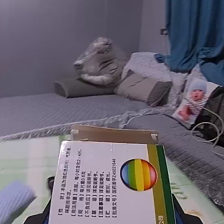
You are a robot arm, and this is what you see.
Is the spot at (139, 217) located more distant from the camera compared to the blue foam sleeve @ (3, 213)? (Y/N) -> N
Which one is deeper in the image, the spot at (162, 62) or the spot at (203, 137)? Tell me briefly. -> That would be the spot at (162, 62).
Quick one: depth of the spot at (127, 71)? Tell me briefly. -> That's 7.1 ft.
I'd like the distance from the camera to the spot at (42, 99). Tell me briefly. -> 5.5 ft or so.
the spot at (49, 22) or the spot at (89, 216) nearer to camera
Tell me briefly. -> The closer one is the spot at (89, 216).
